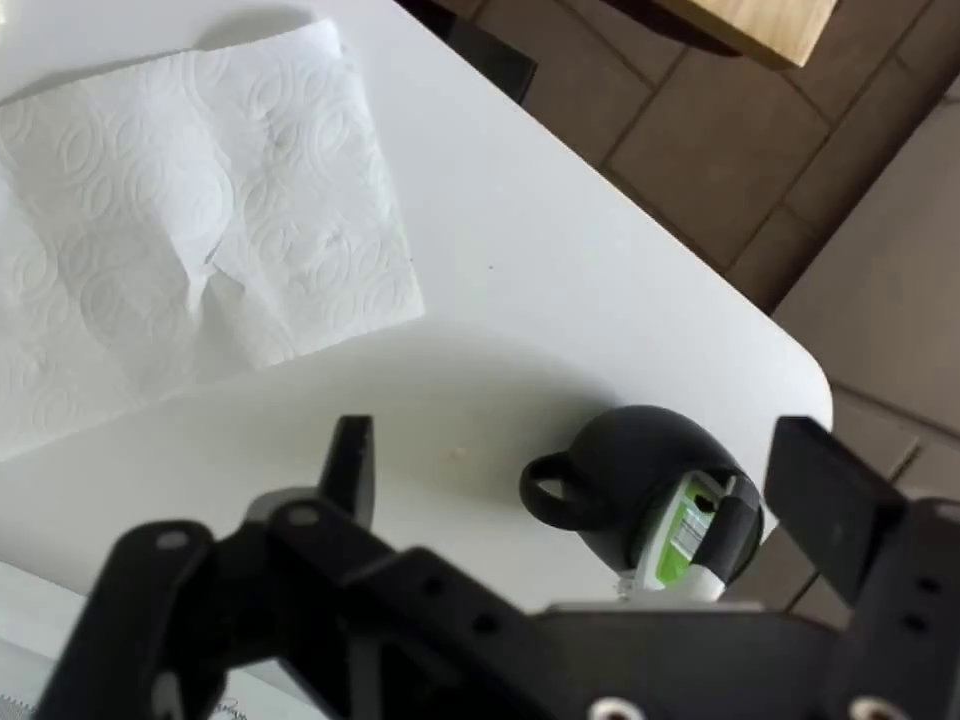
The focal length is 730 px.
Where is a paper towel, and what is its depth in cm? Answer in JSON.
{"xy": [124, 251], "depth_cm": 40.9}
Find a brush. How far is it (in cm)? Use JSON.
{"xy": [678, 539], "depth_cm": 41.0}
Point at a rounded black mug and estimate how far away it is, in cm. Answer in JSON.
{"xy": [634, 446], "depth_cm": 43.5}
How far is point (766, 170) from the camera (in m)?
1.265
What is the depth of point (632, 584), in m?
0.396
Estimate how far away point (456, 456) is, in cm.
49.2
